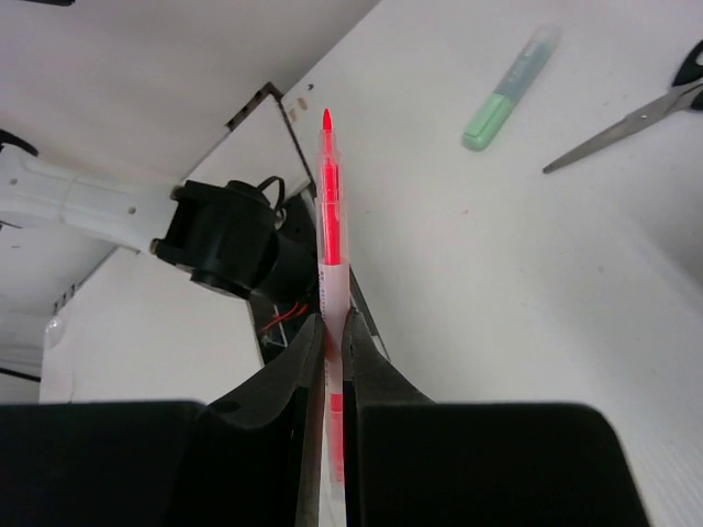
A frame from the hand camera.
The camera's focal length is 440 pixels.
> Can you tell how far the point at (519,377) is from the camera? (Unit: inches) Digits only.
11.5
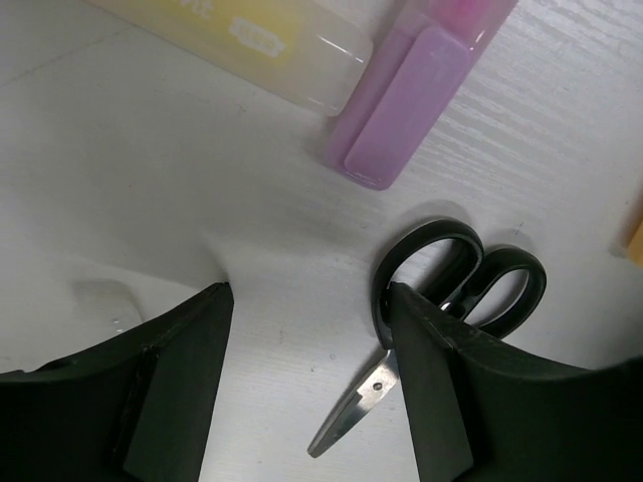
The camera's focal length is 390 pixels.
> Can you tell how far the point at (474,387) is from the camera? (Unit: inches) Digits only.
2.4
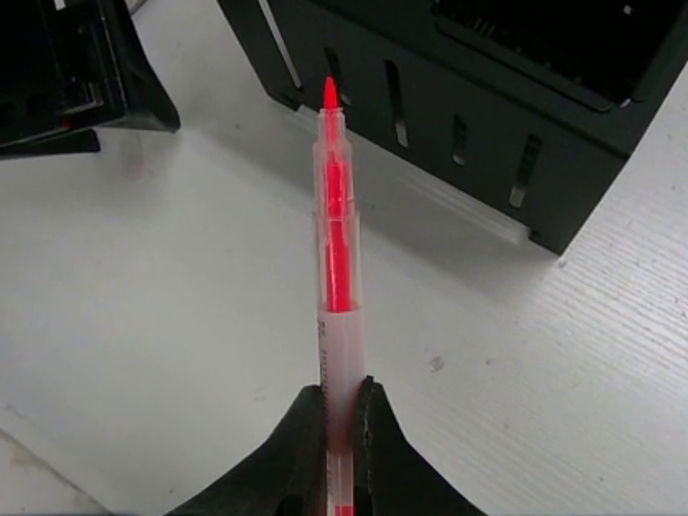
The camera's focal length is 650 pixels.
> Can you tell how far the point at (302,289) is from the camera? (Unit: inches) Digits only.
13.9
